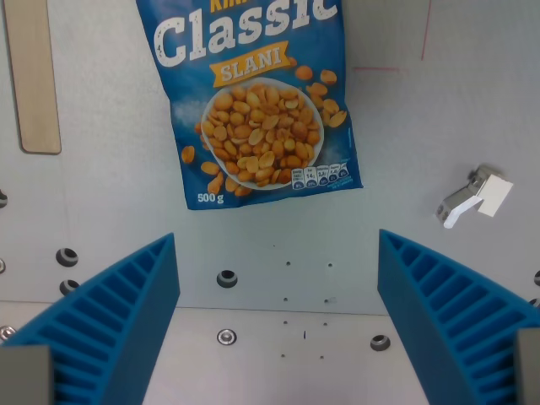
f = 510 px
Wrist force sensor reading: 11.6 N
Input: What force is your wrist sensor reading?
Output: 11.6 N
Input: Distance of the pale wooden strip seen at (x=32, y=75) from the lens in centimetres?
Output: 46.7
Input: In this picture, how far from the camera is the spot at pixel (x=132, y=55) in centimetres?
Output: 45.9
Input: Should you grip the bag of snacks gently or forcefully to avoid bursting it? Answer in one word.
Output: Gently
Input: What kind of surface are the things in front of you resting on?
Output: They are resting on a pale grey-white surface with some round holes in it.
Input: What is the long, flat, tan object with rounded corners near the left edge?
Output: A wooden strip
Input: What's the depth to the small white plastic clip seen at (x=474, y=196) in centimetres?
Output: 50.6
Input: i need the depth for the grey table seen at (x=278, y=253)
Answer in centimetres.
Output: 55.5
